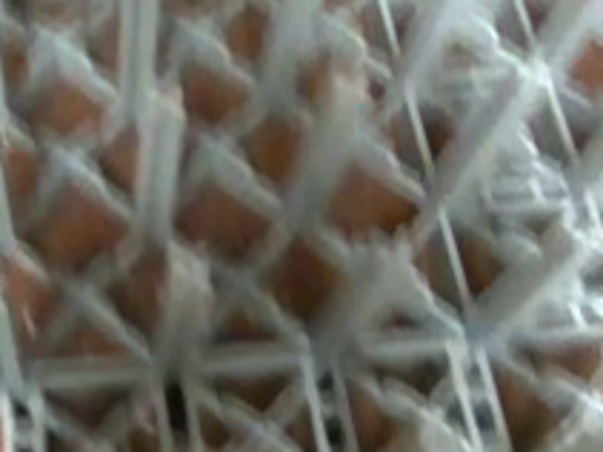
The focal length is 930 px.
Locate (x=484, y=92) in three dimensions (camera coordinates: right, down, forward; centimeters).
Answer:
(6.6, -4.9, 37.5)

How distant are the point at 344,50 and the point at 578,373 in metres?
0.147

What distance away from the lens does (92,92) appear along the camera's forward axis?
13.75 inches

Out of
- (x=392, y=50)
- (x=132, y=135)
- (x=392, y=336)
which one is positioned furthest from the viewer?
(x=392, y=50)

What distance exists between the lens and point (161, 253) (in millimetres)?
325

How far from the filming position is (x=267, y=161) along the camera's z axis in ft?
1.153

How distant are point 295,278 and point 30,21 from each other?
148mm

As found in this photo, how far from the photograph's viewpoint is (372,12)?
1.269 ft

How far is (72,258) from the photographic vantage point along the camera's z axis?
0.321 m

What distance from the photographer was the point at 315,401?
0.301m

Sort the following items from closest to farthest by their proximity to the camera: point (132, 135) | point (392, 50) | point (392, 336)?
1. point (392, 336)
2. point (132, 135)
3. point (392, 50)

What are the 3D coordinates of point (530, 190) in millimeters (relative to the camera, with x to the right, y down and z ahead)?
(80, -12, 359)

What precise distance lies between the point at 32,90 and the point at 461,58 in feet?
0.550

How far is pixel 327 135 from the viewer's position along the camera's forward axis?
281mm

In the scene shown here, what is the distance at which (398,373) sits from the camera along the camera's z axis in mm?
318

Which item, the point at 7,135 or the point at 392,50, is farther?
the point at 392,50

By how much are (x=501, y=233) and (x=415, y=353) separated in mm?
59

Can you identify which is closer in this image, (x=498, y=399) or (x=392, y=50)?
(x=498, y=399)

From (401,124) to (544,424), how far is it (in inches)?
4.72

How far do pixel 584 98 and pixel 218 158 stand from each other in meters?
0.143

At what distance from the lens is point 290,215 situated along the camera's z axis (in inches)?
12.71

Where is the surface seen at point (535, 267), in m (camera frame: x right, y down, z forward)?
(0.064, 0.012, 0.280)
